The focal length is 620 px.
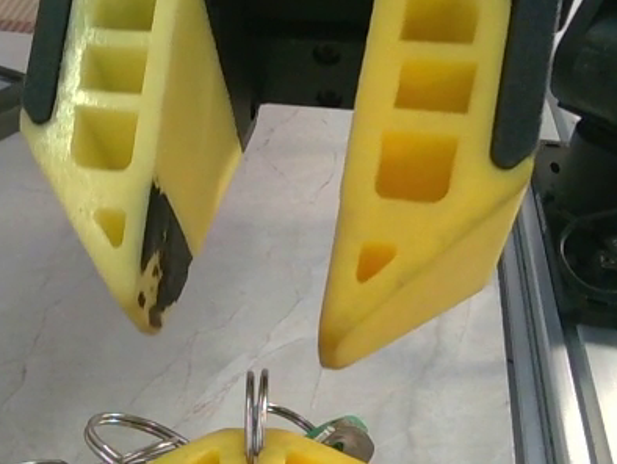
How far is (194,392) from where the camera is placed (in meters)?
0.294

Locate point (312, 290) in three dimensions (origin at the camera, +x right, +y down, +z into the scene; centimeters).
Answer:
(0.2, 3.4, 35.9)

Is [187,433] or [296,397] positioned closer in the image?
[187,433]

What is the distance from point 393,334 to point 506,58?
43 mm

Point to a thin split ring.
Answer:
(254, 408)

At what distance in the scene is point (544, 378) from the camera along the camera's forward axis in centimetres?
32.0

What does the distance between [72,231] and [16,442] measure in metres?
0.159

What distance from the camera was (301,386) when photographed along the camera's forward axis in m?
0.303

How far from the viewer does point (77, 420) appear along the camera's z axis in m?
0.276

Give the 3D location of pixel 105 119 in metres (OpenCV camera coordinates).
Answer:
(-0.033, -0.018, 0.097)

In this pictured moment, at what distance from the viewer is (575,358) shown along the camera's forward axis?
33.4 cm

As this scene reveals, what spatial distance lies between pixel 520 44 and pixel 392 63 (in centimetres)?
1.8

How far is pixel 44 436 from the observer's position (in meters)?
0.267

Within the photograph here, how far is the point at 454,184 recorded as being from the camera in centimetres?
8.8

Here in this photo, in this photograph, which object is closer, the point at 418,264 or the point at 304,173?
the point at 418,264

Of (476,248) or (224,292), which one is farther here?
(224,292)

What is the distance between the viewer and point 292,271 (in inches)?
14.61

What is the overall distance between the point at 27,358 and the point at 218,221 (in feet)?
0.498
